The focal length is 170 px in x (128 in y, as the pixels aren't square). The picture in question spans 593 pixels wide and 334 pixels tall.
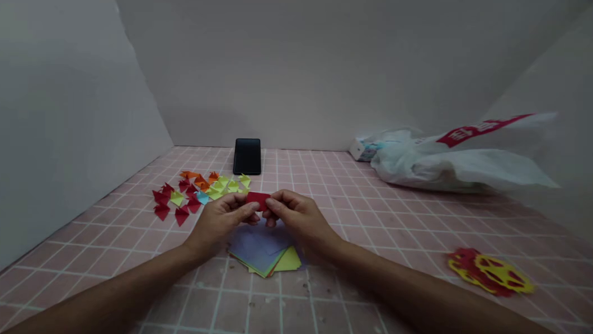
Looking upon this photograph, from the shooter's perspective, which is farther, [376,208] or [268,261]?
[376,208]

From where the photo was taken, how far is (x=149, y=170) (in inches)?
16.18

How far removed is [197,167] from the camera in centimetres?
46.4

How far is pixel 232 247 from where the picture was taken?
266mm

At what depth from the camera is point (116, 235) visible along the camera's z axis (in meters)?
0.235

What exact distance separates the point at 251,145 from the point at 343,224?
0.359 metres

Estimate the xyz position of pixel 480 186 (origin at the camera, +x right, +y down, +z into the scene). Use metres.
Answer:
(0.403, 0.061, 0.516)

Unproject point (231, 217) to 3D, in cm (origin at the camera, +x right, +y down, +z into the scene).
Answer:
(-9.1, 9.4, 22.6)

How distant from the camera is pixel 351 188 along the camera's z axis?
478 mm

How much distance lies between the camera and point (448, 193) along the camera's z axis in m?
0.521

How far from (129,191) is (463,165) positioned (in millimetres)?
720

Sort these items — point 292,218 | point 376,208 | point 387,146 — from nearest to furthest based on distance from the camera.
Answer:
point 292,218
point 376,208
point 387,146

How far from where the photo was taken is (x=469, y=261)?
1.114ft

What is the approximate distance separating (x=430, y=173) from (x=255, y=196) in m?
0.408

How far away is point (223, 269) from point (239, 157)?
352 millimetres

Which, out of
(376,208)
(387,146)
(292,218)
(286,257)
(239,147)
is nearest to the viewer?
(292,218)

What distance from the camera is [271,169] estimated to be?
1.633 feet

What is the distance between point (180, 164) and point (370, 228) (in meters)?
0.525

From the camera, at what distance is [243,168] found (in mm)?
461

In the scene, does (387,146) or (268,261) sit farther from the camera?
(387,146)

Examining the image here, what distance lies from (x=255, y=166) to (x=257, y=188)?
3.82 inches

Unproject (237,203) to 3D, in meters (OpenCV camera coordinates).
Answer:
(-0.095, 0.078, 0.266)

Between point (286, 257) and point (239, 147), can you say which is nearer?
point (286, 257)
